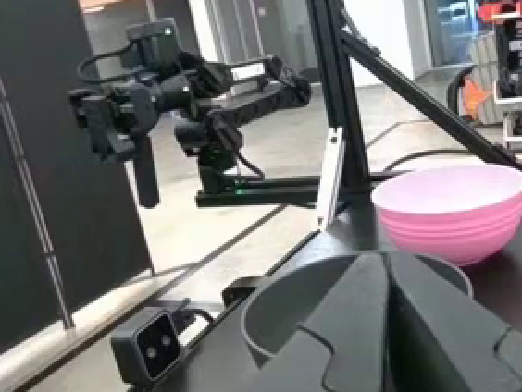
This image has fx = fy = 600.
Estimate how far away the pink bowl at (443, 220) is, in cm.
55.0
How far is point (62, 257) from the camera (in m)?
2.370
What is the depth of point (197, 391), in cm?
46.4
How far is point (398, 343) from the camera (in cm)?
8.9
